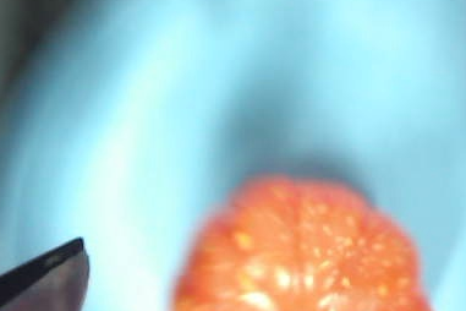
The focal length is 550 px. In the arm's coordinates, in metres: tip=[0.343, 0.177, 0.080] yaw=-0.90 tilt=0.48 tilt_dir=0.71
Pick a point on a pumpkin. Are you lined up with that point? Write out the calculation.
Pumpkin: at (305, 307)
Where the gripper would land: (283, 249)
Gap right in the picture ≈ 0.006 m
Gap up in the picture ≈ -0.015 m
Picture right, in the arm's axes = (cos(yaw), sin(yaw)) = (cos(-0.90), sin(-0.90)) = (0.622, -0.783)
Picture up, in the arm's axes = (-sin(yaw), cos(yaw)) = (0.783, 0.622)
Move = gap right · picture right + gap up · picture up = 0.006 · (0.622, -0.783) + (-0.015) · (0.783, 0.622) = (-0.008, -0.014) m
Goal = tip + move = (0.343, 0.177) + (-0.008, -0.014) = (0.335, 0.163) m
Distance to move = √((-0.008)² + (-0.014)²) = 0.016 m
Lined up (within 0.02 m)? 0.016 < 0.02, so yes
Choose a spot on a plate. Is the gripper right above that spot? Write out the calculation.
Plate: at (300, 37)
Where the gripper would land: (283, 249)
Gap right in the picture ≈ 0.004 m
Gap up in the picture ≈ 0.073 m
Picture right, in the arm's axes = (cos(yaw), sin(yaw)) = (cos(-0.90), sin(-0.90)) = (0.622, -0.783)
Picture up, in the arm's axes = (-sin(yaw), cos(yaw)) = (0.783, 0.622)
Move = gap right · picture right + gap up · picture up = 0.004 · (0.622, -0.783) + 0.073 · (0.783, 0.622) = (0.060, 0.042) m
Goal = tip + move = (0.343, 0.177) + (0.060, 0.042) = (0.403, 0.219) m
Distance to move = √(0.060² + 0.042²) = 0.073 m
Lined up (within 0.02 m)? 0.073 ≥ 0.02, so no
